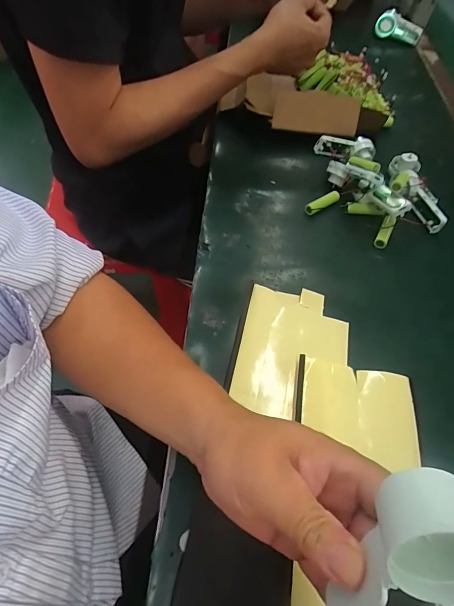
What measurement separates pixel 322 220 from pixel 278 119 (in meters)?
0.312

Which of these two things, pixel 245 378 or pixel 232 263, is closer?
pixel 245 378

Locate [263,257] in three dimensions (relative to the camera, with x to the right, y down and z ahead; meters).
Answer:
(0.043, -0.054, 0.451)

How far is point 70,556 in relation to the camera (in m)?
0.271

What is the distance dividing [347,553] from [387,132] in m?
0.679

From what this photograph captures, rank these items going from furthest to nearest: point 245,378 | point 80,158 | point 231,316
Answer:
point 80,158 > point 231,316 > point 245,378

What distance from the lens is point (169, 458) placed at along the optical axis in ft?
0.999

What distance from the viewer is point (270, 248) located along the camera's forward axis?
1.512 feet

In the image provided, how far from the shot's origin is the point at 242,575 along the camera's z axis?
25.7 cm

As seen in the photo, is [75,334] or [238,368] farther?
[238,368]

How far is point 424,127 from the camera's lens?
25.92 inches

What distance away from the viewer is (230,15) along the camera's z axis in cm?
81.6

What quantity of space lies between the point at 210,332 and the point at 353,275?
0.611ft

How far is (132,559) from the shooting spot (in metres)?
0.385

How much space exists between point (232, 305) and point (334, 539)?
0.827 feet

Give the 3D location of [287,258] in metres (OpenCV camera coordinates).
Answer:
(0.074, -0.053, 0.459)

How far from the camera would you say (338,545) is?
0.171 m

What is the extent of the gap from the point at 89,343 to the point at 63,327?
0.076 ft

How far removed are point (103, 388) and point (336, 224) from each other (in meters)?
0.344

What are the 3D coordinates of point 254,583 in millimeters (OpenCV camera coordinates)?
(18, 186, 252)

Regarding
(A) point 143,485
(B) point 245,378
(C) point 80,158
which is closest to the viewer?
(B) point 245,378

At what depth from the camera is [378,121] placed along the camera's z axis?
59.2cm

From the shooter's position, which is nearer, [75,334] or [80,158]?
[75,334]
